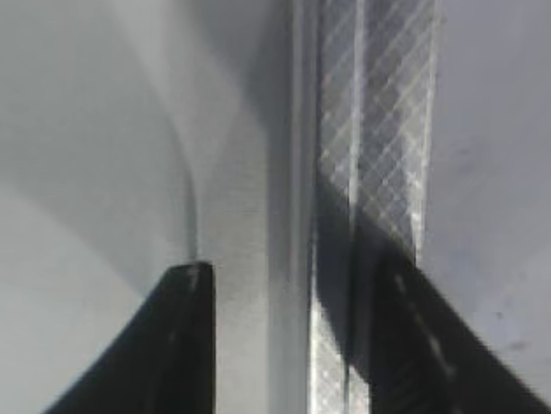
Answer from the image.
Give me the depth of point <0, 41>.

Looks like 0.103 metres.

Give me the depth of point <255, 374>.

Looks like 0.133 metres.

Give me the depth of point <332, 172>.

Looks like 0.118 metres.

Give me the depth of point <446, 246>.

Looks like 0.128 metres.

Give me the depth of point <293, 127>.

Looks like 0.116 metres.

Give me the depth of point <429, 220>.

Looks like 0.125 metres.

